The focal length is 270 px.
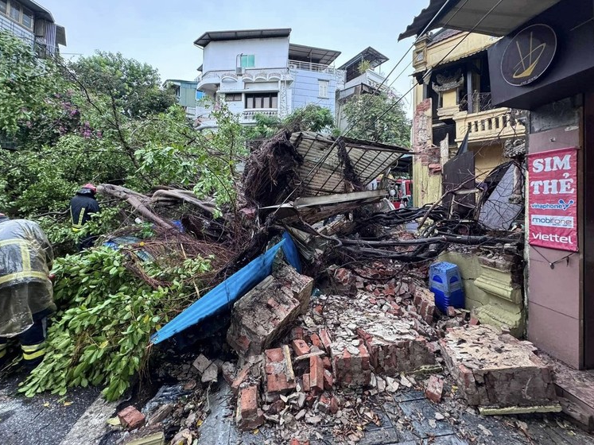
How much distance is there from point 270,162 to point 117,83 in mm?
15391

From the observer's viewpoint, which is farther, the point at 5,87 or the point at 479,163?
the point at 479,163

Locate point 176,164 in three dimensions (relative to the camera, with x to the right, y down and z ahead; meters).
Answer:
(-1.60, -0.77, 3.60)

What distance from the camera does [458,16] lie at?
2.70 meters

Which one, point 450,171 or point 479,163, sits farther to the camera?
point 479,163

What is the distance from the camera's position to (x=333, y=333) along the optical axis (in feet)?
9.59

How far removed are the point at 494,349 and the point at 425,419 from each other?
3.20 feet

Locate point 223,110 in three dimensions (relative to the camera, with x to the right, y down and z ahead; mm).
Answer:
(-1766, -2659, 6466)

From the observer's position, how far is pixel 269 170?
11.8 feet

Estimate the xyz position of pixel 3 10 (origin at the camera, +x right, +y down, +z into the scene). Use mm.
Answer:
(-16294, -11755, 15040)

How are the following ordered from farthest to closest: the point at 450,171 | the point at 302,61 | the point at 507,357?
the point at 302,61, the point at 450,171, the point at 507,357

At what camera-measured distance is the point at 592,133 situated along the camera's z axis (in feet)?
8.43

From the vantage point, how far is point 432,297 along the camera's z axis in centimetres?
365

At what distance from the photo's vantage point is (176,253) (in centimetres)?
365

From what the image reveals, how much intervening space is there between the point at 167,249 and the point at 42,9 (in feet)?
76.8

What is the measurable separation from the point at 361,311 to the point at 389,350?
2.45 ft

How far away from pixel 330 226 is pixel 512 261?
3.27 m

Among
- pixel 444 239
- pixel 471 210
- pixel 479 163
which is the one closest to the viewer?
pixel 444 239

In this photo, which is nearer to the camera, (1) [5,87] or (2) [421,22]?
(2) [421,22]

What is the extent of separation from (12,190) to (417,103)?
1384cm

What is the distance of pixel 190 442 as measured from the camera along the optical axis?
213 centimetres

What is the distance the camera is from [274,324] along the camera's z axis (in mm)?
2794

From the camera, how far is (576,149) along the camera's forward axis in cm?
256
